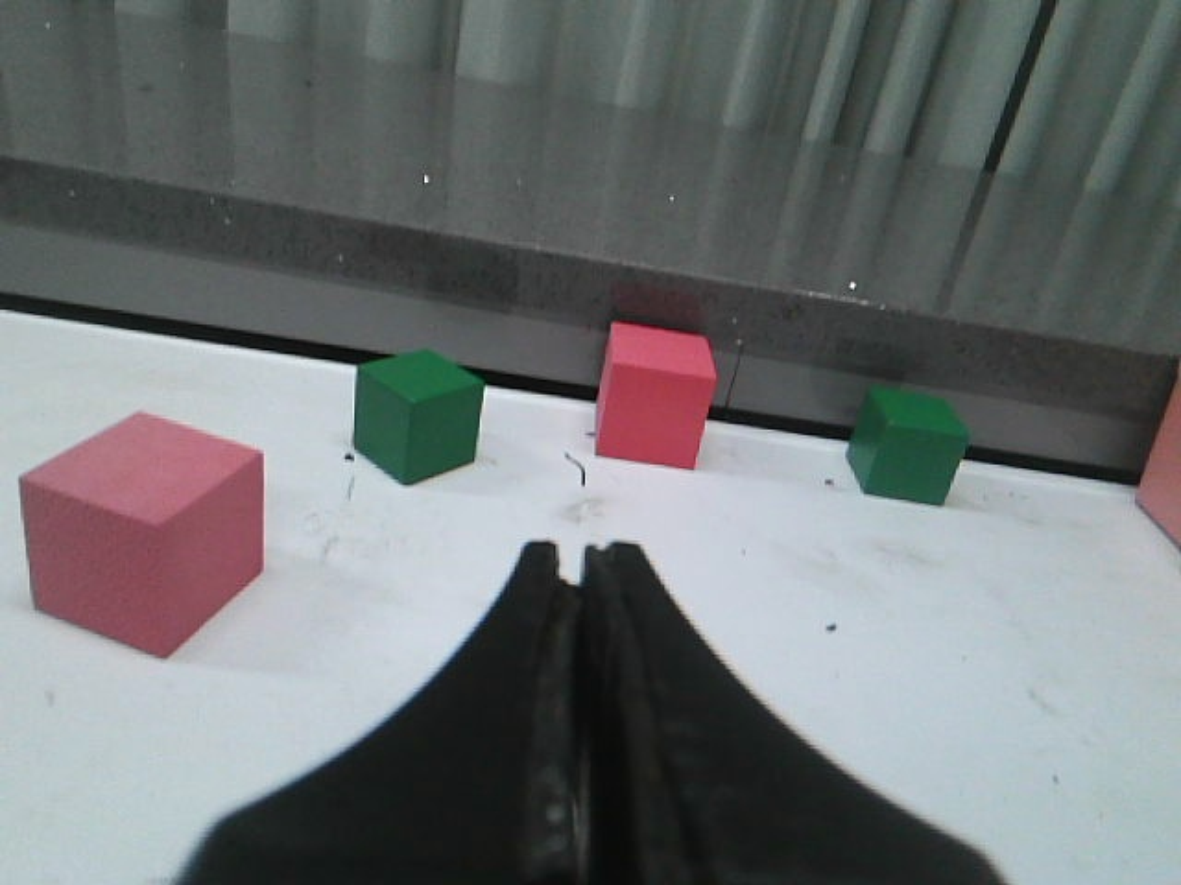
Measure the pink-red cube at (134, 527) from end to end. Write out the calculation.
Physical span ~ 9.4 cm
Opposite edges: (21, 490), (260, 570)
Apparent span = sqrt((260 - 21)**2 + (570 - 490)**2) = 252 px
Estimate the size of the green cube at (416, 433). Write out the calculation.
Physical span ~ 7.2 cm
Opposite edges: (415, 482), (420, 351)
Apparent span = sqrt((420 - 415)**2 + (482 - 351)**2) = 131 px
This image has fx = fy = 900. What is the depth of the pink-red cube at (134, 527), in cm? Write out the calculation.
Depth = focal length * physical span / apparent span = 900 * 9.4 / 252 = 33.6 cm
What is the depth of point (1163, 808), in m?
0.352
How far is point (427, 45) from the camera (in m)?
1.114
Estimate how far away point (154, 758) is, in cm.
29.7
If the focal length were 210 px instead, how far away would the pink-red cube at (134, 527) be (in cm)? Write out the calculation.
Depth = focal length * physical span / apparent span = 210 * 9.4 / 252 = 7.8 cm
